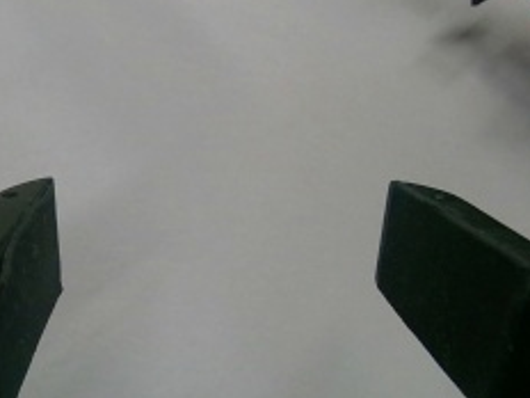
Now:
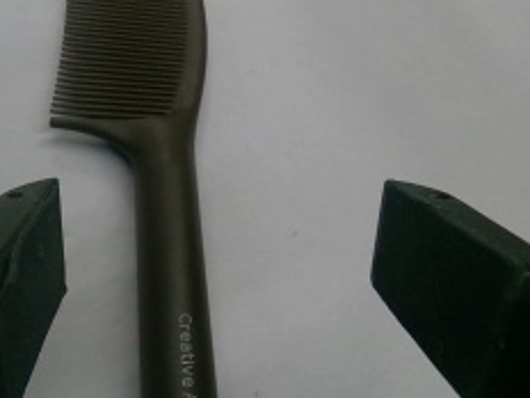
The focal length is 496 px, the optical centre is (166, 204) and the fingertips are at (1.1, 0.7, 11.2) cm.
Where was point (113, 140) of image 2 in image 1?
out of view
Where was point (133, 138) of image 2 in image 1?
out of view
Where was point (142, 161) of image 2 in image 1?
out of view
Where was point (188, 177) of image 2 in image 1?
out of view
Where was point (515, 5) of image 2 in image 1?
[235, 9]
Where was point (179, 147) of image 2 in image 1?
out of view
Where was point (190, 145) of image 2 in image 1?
out of view
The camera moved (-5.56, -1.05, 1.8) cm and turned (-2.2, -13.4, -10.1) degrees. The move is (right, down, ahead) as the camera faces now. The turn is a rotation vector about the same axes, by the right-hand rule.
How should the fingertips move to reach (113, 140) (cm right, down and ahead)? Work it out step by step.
Same point in image 1: out of view, so can't triangulate
Depth by eye ~ 15.7 cm
Right of the camera = (x - centre x) * depth / focal length = (113 - 166) * 15.7 / 496 = -1.7 cm
Down from the camera = (y - centre y) * depth / focal length = (140 - 204) * 15.7 / 496 = -2.0 cm
Offset = (right, down, depth) - fingertips = (-1.7, -2.0, 15.7) - (1.1, 0.7, 11.2) = (-2.8, -2.7, 4.5) cm
If I closed now, would that point be between the fingertips? no
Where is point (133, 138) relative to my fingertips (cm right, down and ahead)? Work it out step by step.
Same point in image 1: out of view, so can't triangulate
Depth by eye ~ 15.5 cm
Right of the camera = (x - centre x) * depth / focal length = (133 - 166) * 15.5 / 496 = -1.0 cm
Down from the camera = (y - centre y) * depth / focal length = (138 - 204) * 15.5 / 496 = -2.1 cm
Offset = (right, down, depth) - fingertips = (-1.0, -2.1, 15.5) - (1.1, 0.7, 11.2) = (-2.1, -2.8, 4.3) cm
If I closed now, would that point be between the fingertips? no
